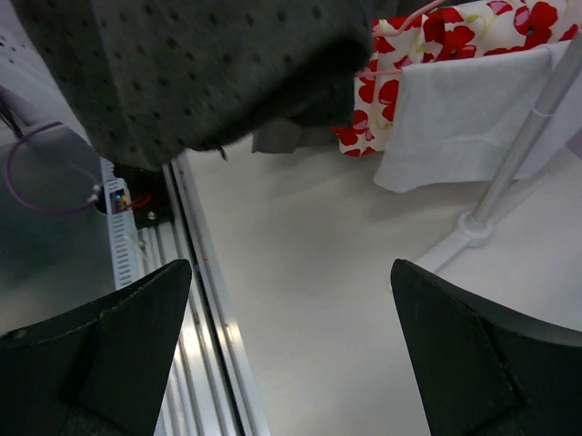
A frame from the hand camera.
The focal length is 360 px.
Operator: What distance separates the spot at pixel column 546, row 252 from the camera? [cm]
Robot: The camera is 57.3 cm from the spot at pixel column 546, row 252.
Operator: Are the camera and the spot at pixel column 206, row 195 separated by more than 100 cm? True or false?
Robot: false
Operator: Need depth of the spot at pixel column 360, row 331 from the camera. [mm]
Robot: The depth is 523 mm.
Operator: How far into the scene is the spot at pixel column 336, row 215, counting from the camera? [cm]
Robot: 63.3 cm, roughly.
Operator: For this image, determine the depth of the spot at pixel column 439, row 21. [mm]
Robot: Approximately 426 mm.
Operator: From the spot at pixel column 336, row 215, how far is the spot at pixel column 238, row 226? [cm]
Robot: Close to 17.4 cm.
